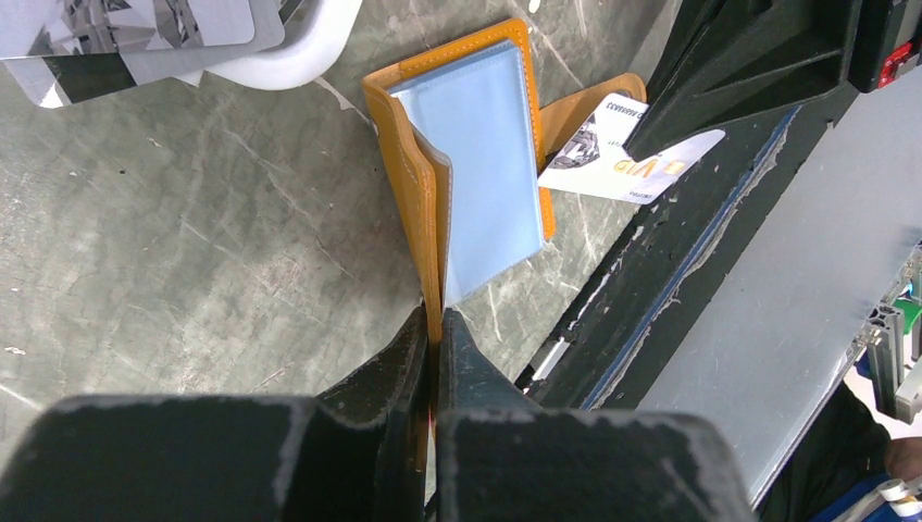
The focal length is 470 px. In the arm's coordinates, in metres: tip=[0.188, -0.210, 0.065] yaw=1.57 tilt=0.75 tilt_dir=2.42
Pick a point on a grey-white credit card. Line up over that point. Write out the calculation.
Grey-white credit card: at (62, 81)
Going straight down, the gripper lands at: (371, 263)
Gap right in the picture ≈ -0.082 m
Gap up in the picture ≈ 0.070 m
Picture right, in the arm's axes = (cos(yaw), sin(yaw)) = (cos(1.57), sin(1.57)) = (0.001, 1.000)
Picture up, in the arm's axes = (-sin(yaw), cos(yaw)) = (-1.000, 0.001)
Move = gap right * picture right + gap up * picture up = -0.082 * (0.001, 1.000) + 0.070 * (-1.000, 0.001) = (-0.070, -0.082) m
Goal = tip + move = (0.188, -0.210) + (-0.070, -0.082) = (0.118, -0.292) m
Length of the move = sqrt((-0.070)^2 + (-0.082)^2) = 0.108 m
Lined up before moving (within 0.02 m)? 0.108 >= 0.02, so no
